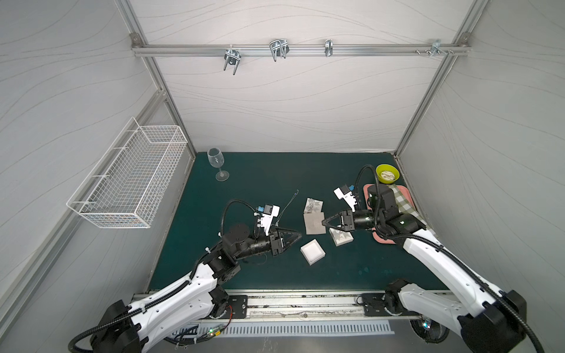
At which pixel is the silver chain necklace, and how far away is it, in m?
(285, 209), 1.012 m
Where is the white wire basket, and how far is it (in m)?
(127, 185), 0.701 m
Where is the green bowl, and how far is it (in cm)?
(386, 173), 110.8 cm
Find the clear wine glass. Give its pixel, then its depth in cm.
(215, 156), 98.8 cm
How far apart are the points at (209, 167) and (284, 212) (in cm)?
42.0
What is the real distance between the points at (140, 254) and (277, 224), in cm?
53.7
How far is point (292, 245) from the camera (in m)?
0.647
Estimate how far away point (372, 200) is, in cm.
61.2
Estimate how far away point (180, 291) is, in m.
0.491
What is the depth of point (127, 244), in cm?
73.6
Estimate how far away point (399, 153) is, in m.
1.257
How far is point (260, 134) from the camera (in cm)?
116.2
